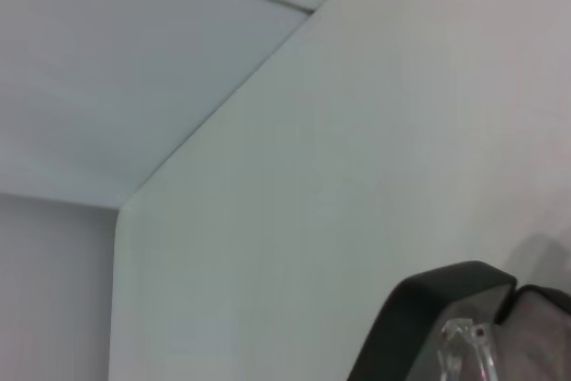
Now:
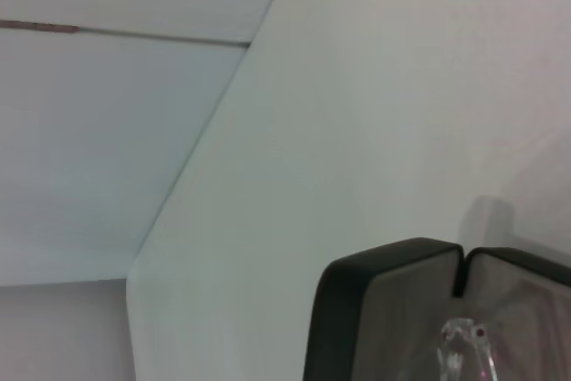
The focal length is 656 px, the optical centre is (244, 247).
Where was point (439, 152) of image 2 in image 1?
[503, 179]
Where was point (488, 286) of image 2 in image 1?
[530, 322]
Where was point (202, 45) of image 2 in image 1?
[266, 3]
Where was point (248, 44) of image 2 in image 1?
[312, 11]
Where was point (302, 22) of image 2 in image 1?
[378, 7]
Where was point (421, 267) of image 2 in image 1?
[482, 296]
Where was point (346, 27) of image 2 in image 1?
[426, 26]
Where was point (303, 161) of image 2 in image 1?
[347, 147]
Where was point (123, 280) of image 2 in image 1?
[116, 211]
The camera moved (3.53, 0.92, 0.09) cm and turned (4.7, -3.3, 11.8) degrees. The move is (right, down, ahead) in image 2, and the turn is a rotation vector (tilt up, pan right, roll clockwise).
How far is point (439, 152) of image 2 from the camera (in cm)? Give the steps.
Same point in image 1: (503, 179)
Lens distortion: small
With the camera's turn undone = (503, 179) rotated by (-4.7, 3.3, -11.8) degrees = (531, 176)
Parallax in x = 531 − 439 = 92 px
Pixels from centre = 531 − 244 = 287 px
Depth = (focal length × move right − pixels from centre × move ahead) ÷ parallax = (656 × 3.53 − 287 × 0.09) ÷ 92 = (2315.68 − 25.83) ÷ 92 = 2289.85 ÷ 92 = 24.9 cm
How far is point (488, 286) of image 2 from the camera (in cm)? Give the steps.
Same point in image 1: (530, 322)
Lens distortion: small
With the camera's turn undone = (530, 322) rotated by (-4.7, 3.3, -11.8) degrees = (594, 313)
Parallax in x = 594 − 488 = 106 px
Pixels from centre = 594 − 244 = 350 px
Depth = (focal length × move right − pixels from centre × move ahead) ÷ parallax = (656 × 3.53 − 350 × 0.09) ÷ 106 = (2315.68 − 31.5) ÷ 106 = 2284.18 ÷ 106 = 21.5 cm
